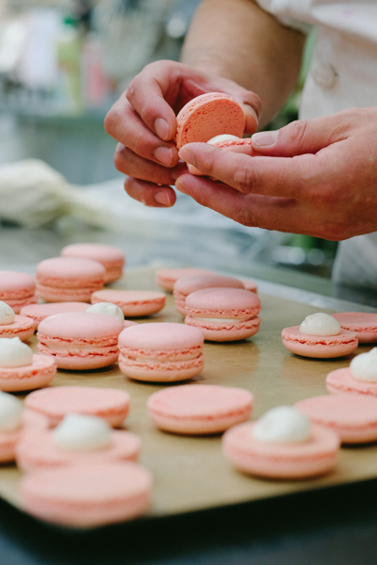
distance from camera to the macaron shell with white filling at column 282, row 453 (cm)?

roughly 41.2 cm

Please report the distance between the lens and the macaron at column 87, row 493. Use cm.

roughly 38.1 cm

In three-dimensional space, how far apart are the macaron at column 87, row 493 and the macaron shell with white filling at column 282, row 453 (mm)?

roughly 82 mm

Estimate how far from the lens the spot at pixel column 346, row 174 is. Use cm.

roughly 52.1 cm

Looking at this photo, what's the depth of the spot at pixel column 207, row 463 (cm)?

roughly 43.6 cm

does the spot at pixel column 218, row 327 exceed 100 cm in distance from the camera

no

